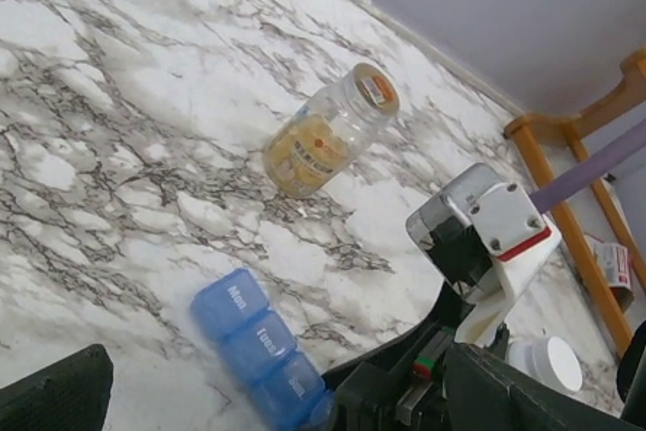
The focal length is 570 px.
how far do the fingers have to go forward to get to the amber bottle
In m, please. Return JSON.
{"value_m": 0.226}
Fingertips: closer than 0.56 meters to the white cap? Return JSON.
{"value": true}
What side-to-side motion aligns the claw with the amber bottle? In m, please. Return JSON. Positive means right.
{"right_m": 0.025}
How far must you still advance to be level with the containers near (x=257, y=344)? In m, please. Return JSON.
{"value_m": 0.092}
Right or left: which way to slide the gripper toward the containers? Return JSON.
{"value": "left"}
